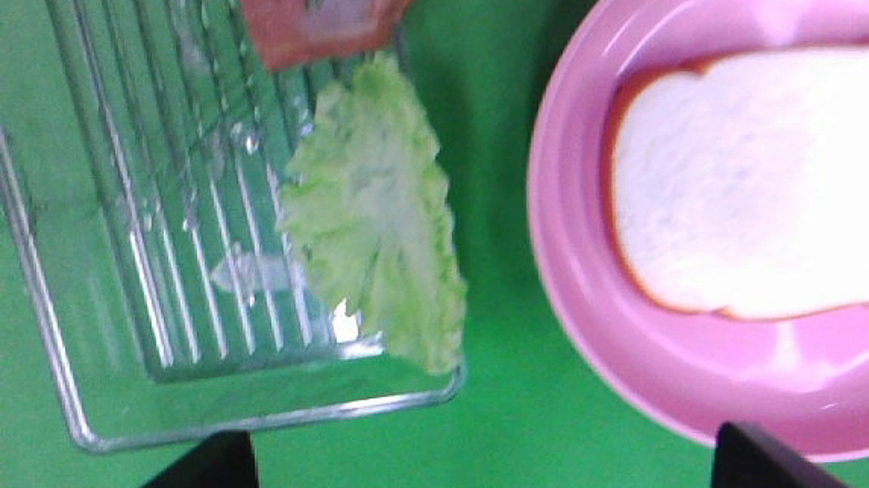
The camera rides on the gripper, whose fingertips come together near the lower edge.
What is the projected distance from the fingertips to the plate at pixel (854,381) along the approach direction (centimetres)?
16.5 centimetres

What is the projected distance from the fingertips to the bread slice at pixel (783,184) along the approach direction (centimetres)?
16.1 centimetres

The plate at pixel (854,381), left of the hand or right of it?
Right

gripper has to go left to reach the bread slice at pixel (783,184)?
No

